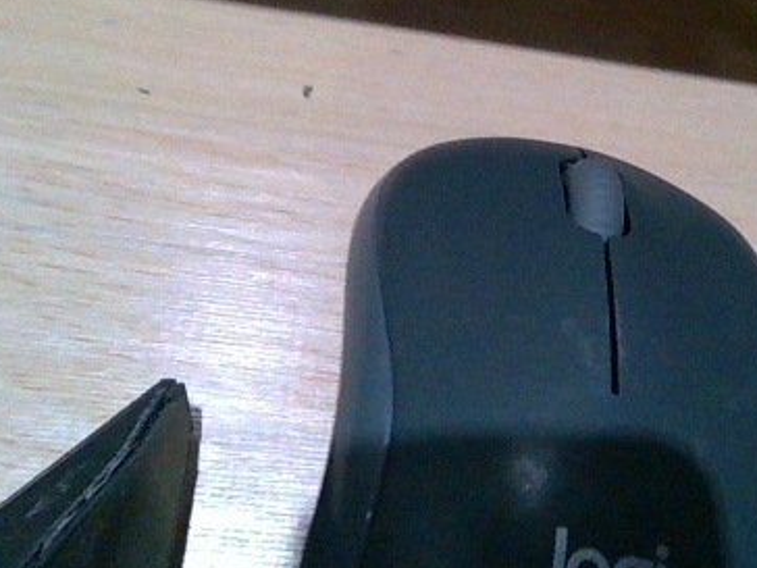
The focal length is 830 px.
Question: Find the distance between the mouse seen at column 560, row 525 and the camera.
Answer: 8.0 centimetres

Question: In which direction and by how much should the end effector translate sideways to align with the mouse?
Answer: 0.3 centimetres to the right

